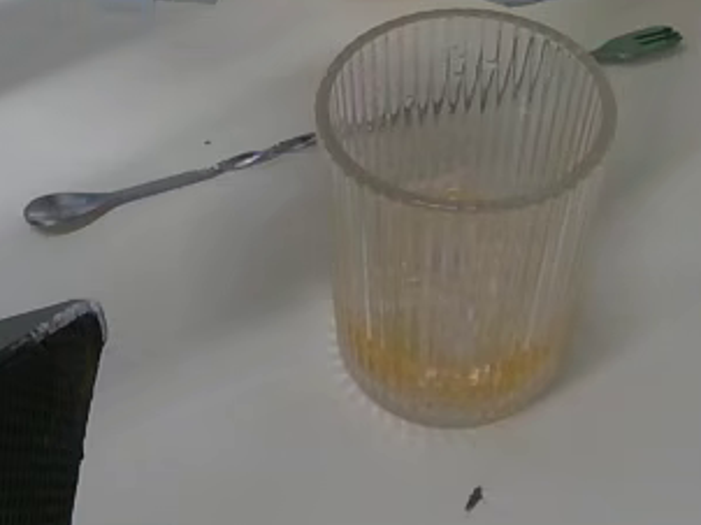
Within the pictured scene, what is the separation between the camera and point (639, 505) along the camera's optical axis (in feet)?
0.802

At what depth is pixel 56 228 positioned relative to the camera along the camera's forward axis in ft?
1.011

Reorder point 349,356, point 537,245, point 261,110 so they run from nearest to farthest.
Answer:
point 537,245 → point 349,356 → point 261,110

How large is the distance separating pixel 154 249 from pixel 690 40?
22.4cm

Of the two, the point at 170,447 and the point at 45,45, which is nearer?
the point at 170,447

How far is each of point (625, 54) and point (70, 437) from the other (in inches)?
12.23

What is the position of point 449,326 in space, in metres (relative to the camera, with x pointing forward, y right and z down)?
(0.228, 0.024, 0.016)

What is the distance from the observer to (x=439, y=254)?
8.12 inches

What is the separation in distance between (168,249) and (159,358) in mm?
42

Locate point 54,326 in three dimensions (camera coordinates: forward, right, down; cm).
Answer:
(8.7, -2.9, 0.6)

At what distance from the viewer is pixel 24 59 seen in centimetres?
36.5

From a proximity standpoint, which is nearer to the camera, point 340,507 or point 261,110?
point 340,507

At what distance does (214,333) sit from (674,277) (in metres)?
0.145

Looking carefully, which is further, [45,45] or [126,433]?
[45,45]

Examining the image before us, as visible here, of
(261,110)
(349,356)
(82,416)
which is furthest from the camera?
(261,110)

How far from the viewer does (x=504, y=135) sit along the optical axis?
0.242m

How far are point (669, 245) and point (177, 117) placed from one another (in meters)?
0.181

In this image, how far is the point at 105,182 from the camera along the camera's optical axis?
0.321 meters

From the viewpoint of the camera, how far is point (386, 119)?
231mm

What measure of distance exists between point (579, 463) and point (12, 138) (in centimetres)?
23.1

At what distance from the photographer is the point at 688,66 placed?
0.352 meters

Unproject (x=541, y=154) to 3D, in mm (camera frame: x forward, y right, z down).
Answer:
(235, 49, -28)

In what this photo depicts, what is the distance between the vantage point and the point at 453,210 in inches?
7.62
